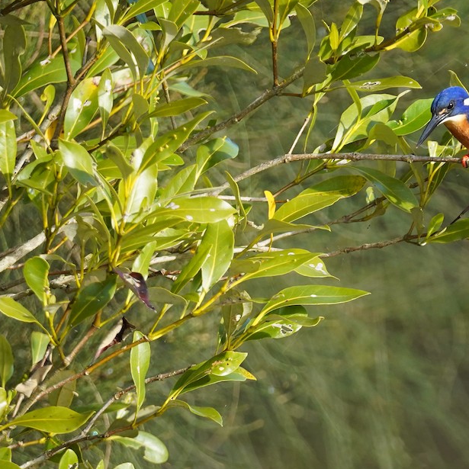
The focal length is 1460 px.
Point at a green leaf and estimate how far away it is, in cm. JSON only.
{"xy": [312, 296], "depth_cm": 129.2}
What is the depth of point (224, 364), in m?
1.274
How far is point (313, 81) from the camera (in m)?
1.273
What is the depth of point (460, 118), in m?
1.420
